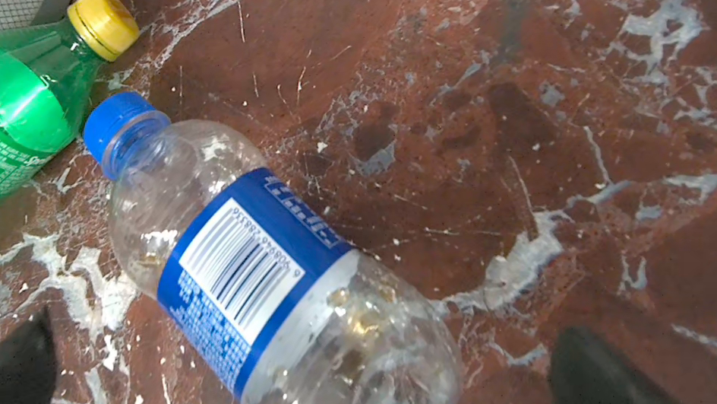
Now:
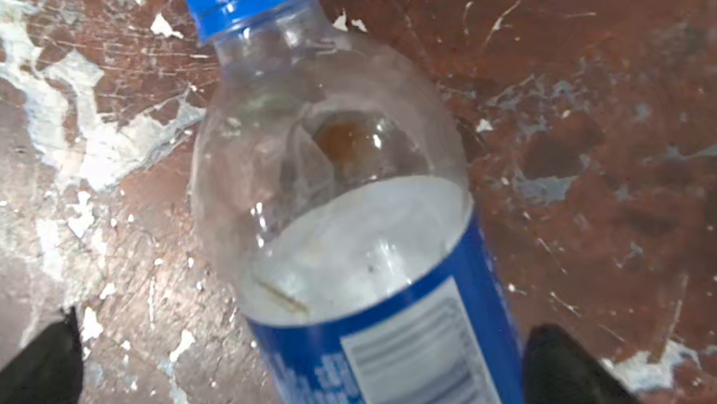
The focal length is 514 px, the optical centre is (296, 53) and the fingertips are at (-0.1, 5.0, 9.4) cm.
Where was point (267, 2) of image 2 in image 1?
[119, 129]
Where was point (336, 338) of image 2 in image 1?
[177, 262]
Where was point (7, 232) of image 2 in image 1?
[69, 393]
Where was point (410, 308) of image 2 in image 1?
[208, 223]
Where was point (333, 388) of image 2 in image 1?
[190, 297]
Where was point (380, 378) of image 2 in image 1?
[204, 271]
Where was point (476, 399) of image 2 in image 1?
[267, 257]
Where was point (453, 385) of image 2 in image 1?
[247, 255]
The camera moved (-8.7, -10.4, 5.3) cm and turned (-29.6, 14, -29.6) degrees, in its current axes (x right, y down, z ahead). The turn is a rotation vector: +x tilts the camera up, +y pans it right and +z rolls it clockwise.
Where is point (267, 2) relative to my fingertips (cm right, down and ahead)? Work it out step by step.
Same point in image 1: (119, 129)
Lens distortion: small
Without the rotation = (119, 129) rotated by (29.6, -14, 29.6) degrees = (-7, -312)
Shift in y = -312 - 2 = -314 px
Pixels from centre = -312 - 53 = -365 px
Depth = (focal length × move down - pixels from centre × move ahead) / shift = (514 × (-10.4) - (-365) × 5.3) / (-314) = (-5345.6 - (-1934.5)) / (-314) = -3411.1 / (-314) = 10.9 cm
Right of the camera = (x - centre x) × depth / focal length = (267 - 296) × 10.9 / 514 = -0.6 cm
Down from the camera = (y - centre y) × depth / focal length = (2 - 53) × 10.9 / 514 = -1.1 cm
From the fingertips = (right, down, depth) - fingertips = (-0.6, -1.1, 10.9) - (-0.1, 5.0, 9.4) = (-0.5, -6.1, 1.5) cm
Would closing now pinch that exact spot? no
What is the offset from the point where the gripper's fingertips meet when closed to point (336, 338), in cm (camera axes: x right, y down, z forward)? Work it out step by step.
Same point in image 1: (177, 262)
Lens distortion: small
Without the rotation = (177, 262) rotated by (29.6, -14, 29.6) degrees = (17, -123)
Shift in y = -123 - 338 = -461 px
Pixels from centre = -123 - 53 = -176 px
Depth = (focal length × move down - pixels from centre × move ahead) / shift = (514 × (-10.4) - (-176) × 5.3) / (-461) = (-5345.6 - (-932.8)) / (-461) = -4412.8 / (-461) = 9.6 cm
Right of the camera ≈ 0.8 cm
Down from the camera ≈ 5.0 cm
From the fingertips = (right, down, depth) - fingertips = (0.8, 5.0, 9.6) - (-0.1, 5.0, 9.4) = (0.9, 0.0, 0.2) cm
Would closing now pinch that exact spot? yes
